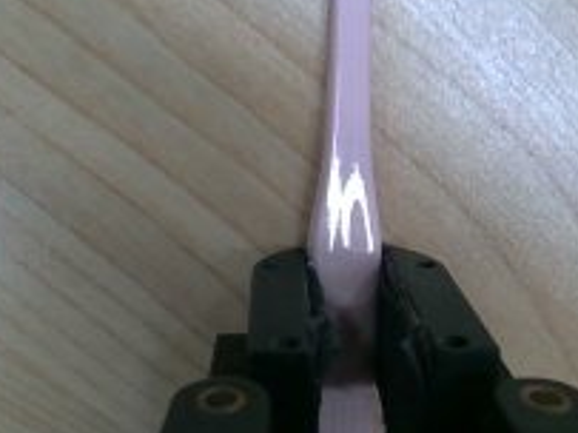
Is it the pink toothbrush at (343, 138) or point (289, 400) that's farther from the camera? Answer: pink toothbrush at (343, 138)
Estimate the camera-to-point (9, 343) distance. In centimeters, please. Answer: 11.1
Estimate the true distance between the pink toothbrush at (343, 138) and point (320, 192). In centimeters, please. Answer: 1.0
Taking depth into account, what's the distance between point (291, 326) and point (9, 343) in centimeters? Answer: 6.4
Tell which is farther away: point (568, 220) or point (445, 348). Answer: point (568, 220)
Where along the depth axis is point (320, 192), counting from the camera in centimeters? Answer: 9.6
